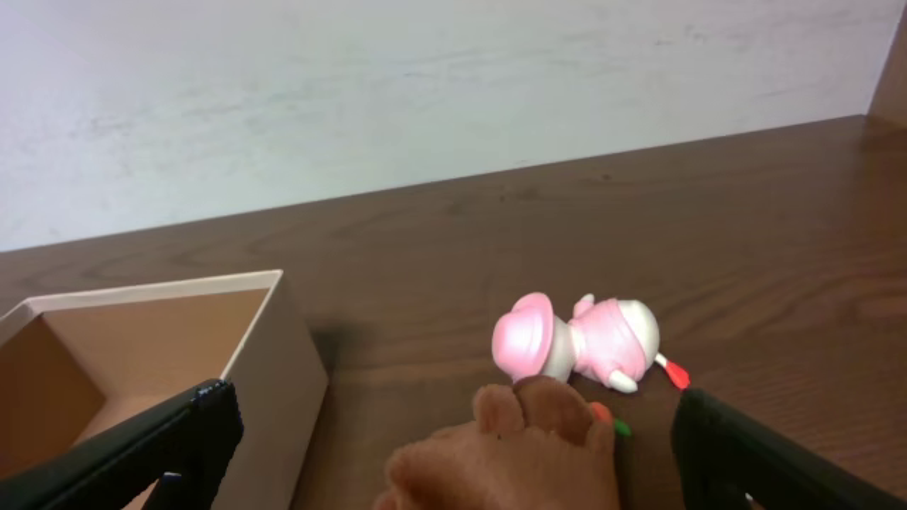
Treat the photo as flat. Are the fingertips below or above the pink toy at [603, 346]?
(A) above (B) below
(B) below
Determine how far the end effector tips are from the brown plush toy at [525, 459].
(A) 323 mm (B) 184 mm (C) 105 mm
(C) 105 mm
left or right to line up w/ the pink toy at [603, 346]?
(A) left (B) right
(B) right
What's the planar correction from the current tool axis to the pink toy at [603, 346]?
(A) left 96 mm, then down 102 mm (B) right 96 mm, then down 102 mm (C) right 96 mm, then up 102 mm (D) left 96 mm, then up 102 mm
(B) right 96 mm, then down 102 mm
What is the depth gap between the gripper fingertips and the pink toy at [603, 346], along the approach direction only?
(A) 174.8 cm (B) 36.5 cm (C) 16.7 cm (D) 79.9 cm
(C) 16.7 cm
